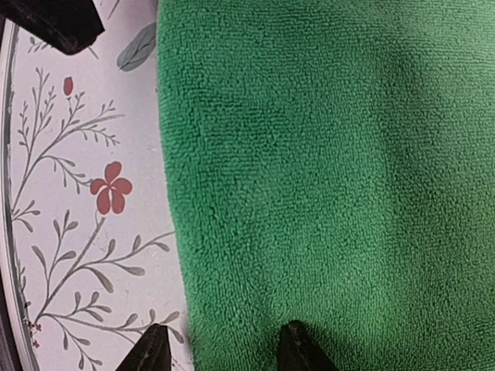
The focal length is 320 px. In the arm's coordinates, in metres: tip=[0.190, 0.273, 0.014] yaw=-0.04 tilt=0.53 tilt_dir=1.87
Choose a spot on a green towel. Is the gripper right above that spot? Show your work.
Green towel: pixel (336, 89)
Where the gripper would land: (224, 336)
Offset right in the image ≈ 0.036 m
Offset up in the image ≈ 0.076 m
Image right, in the arm's axes = (cos(yaw), sin(yaw)) = (cos(-0.04), sin(-0.04)) = (0.999, -0.040)
Image up, in the arm's axes = (-sin(yaw), cos(yaw)) = (0.040, 0.999)
Move = offset right × image right + offset up × image up = 0.036 × (0.999, -0.040) + 0.076 × (0.040, 0.999) = (0.039, 0.074) m
Target = tip + move = (0.190, 0.273) + (0.039, 0.074) = (0.229, 0.347) m
Length of the move = √(0.039² + 0.074²) = 0.084 m
Lined up (within 0.02 m)? 0.084 ≥ 0.02, so no
